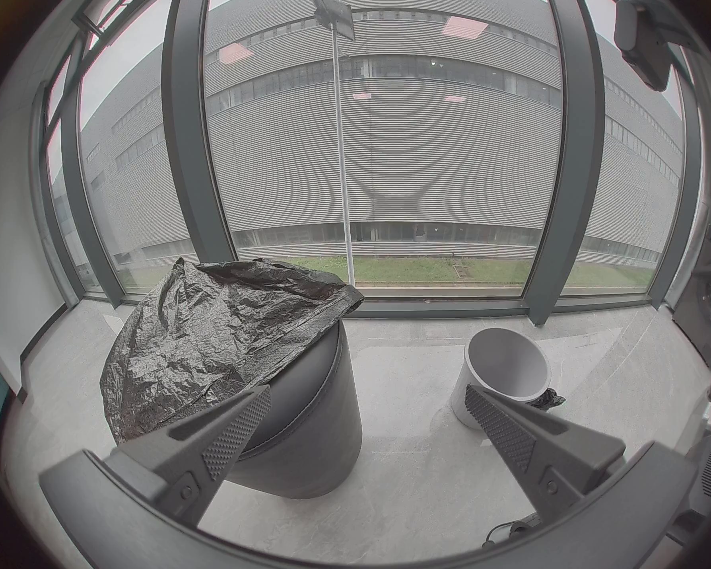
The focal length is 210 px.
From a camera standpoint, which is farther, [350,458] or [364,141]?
[364,141]

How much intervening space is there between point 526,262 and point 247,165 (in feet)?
4.101

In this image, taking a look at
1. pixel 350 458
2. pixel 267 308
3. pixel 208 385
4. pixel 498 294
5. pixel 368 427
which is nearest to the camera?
pixel 208 385

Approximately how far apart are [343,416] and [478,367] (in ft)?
1.565

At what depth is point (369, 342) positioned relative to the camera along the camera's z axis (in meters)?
0.790

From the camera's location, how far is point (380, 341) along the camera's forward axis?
2.603ft

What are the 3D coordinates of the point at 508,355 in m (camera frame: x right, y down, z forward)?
(0.437, 0.205, 0.483)

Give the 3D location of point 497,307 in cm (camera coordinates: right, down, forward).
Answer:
(65.0, 10.6, 82.0)

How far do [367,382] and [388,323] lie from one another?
0.963 feet

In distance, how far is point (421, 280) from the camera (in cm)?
87.1

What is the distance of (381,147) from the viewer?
0.616m

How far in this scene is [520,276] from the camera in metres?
0.806

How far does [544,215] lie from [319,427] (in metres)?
1.051

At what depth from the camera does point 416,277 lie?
34.14 inches

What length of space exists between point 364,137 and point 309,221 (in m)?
0.365

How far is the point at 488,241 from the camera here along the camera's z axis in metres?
0.745

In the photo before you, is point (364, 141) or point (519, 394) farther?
point (364, 141)

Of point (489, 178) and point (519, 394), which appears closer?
point (519, 394)

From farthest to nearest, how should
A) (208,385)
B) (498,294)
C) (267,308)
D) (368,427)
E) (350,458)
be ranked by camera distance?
1. (498,294)
2. (368,427)
3. (350,458)
4. (267,308)
5. (208,385)

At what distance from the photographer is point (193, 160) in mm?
590

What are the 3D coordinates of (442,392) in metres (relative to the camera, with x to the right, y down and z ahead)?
(0.278, 0.349, 0.584)

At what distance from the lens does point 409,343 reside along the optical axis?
77.2cm

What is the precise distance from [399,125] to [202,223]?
787 millimetres
